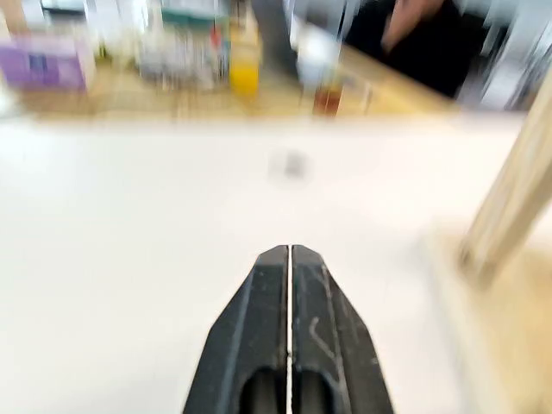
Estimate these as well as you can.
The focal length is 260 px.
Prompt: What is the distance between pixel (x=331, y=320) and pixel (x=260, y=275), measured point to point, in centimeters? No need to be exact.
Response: 2 cm

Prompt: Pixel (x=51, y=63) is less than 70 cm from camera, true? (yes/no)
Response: yes

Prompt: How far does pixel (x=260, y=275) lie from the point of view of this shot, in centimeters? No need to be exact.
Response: 7 cm

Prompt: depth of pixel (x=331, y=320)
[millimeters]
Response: 63 mm

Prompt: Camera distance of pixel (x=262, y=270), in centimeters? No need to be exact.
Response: 7 cm

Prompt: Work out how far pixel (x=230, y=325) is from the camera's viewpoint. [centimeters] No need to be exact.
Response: 6 cm

